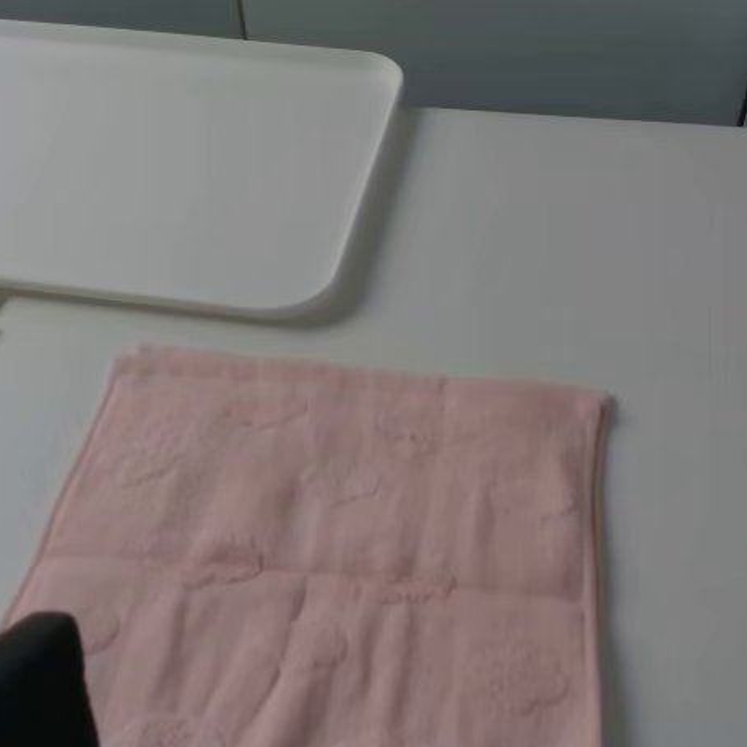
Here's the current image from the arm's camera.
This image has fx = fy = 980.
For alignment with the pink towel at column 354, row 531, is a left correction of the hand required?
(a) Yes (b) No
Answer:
a
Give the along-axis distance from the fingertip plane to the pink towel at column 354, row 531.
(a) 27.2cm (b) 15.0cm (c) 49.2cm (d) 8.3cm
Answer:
a
